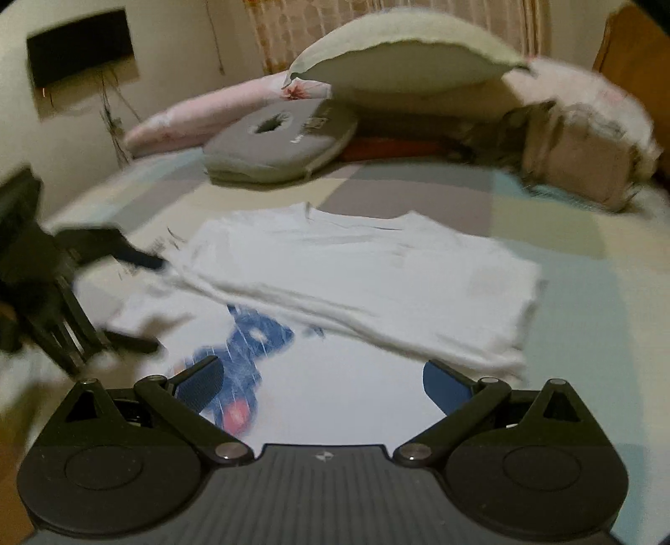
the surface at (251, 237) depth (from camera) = 15.7 inches
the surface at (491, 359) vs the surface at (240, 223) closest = the surface at (491, 359)
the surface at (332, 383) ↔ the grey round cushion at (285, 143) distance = 18.2 inches
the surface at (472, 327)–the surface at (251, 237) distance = 11.5 inches
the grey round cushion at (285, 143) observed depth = 21.0 inches
